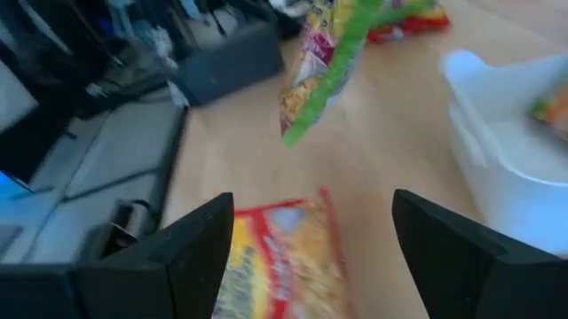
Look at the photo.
* **the hanging packet at pixel <328, 61> ahead of fingertips along the approach axis (cm):** 13.2
* **the hanging packet at pixel <328, 61> L/R of the jaws:** right
* **gripper-frame in-plane TCP move to the red packet at pixel <280, 265> (cm):** left by 1.3, down by 8.6
* **gripper line to the hanging packet at pixel <328, 61>, vertical (wrist cam) (cm):** up by 4.9
* **the red packet at pixel <280, 265> range from camera (cm):** 20.4
